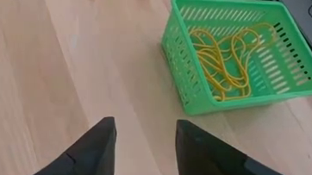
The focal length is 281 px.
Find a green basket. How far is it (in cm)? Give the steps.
Location: (241, 53)
Edge pixels: (166, 59), (303, 37)
Size in the image = √((303 - 166)² + (59 - 37)²) = 139 px
True size ≈ 15.2 cm
Distance = focal length × true size / size in the image = 281 × 15.2 / 139 = 30.7 cm
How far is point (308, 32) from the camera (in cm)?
204.9
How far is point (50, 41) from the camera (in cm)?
26.4
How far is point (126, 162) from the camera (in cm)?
23.4
